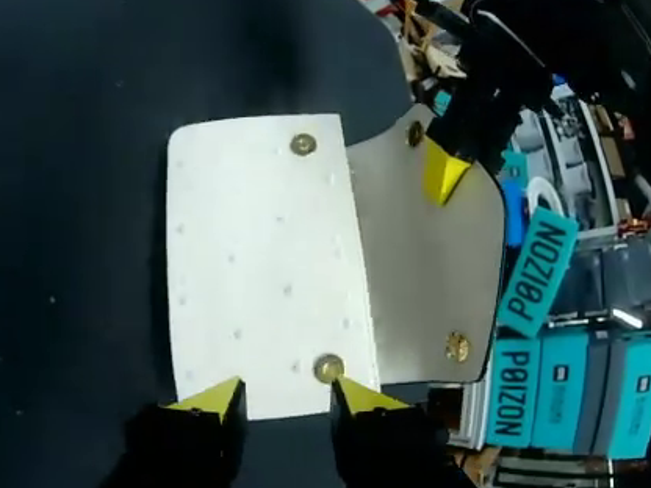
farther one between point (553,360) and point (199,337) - Point (553,360)
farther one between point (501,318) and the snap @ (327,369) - Point (501,318)
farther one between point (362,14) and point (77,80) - Point (362,14)
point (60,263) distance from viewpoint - 17.4 cm
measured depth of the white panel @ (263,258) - 20.4 cm
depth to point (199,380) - 18.0 cm
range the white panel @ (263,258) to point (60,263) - 14.6 cm
